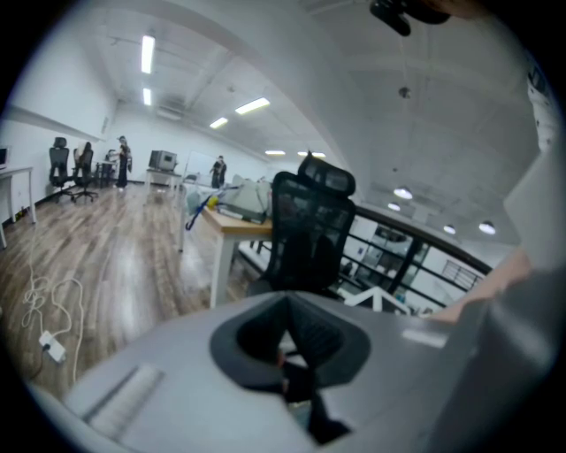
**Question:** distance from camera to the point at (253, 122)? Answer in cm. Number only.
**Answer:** 364.5

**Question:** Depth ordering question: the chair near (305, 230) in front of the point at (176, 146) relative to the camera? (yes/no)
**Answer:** yes

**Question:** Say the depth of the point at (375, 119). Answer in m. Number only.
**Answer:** 2.210

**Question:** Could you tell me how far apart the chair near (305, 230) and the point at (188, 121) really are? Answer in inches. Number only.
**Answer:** 242.7

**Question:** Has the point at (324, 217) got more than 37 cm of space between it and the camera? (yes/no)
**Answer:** yes

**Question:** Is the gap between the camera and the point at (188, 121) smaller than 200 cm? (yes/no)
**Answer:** no

